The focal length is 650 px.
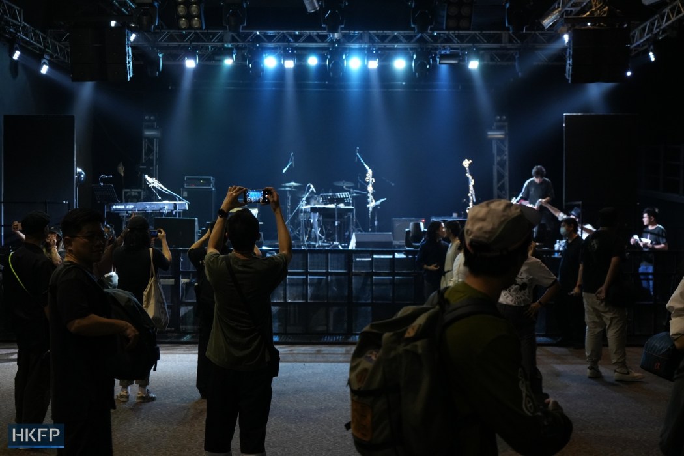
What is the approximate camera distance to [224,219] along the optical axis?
11.8 ft

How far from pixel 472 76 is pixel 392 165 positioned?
3.27 m

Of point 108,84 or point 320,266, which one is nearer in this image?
point 320,266

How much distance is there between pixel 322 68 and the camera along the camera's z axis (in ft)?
58.4

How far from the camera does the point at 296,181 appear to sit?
18641 mm

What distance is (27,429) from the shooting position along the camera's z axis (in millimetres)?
4602

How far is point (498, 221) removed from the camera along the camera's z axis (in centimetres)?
173

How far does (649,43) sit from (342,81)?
7.91 m

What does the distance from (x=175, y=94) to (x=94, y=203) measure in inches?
164

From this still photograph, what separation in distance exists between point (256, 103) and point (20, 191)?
7.75 metres

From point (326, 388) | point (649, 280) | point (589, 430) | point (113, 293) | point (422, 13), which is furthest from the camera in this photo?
point (422, 13)

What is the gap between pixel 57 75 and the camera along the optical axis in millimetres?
14594

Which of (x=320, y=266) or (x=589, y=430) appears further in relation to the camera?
(x=320, y=266)

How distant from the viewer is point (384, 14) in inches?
625

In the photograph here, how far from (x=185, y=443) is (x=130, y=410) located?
3.52ft

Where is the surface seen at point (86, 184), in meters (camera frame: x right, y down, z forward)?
(-6.25, -1.06, 15.88)

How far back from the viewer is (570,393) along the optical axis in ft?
20.3

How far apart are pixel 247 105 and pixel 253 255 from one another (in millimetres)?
15581

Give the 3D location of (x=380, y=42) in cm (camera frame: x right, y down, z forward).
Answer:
(82, -398, 1388)

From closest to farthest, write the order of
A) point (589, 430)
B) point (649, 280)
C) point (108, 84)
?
1. point (589, 430)
2. point (649, 280)
3. point (108, 84)

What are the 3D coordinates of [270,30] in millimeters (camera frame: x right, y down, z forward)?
(-1529, -4239, 13914)

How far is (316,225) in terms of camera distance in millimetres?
15031

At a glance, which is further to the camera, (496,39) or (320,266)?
(496,39)
